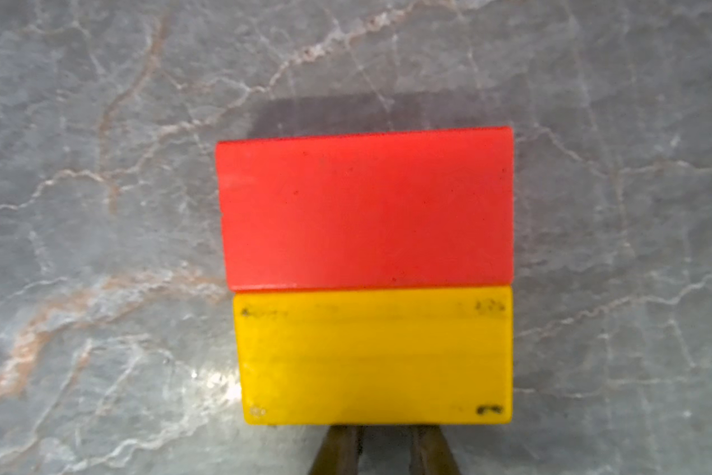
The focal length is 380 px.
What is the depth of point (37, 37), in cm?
9.0
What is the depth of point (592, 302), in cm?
9.1
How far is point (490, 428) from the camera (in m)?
0.096
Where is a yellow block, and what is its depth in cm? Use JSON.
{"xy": [404, 355], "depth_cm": 7.7}
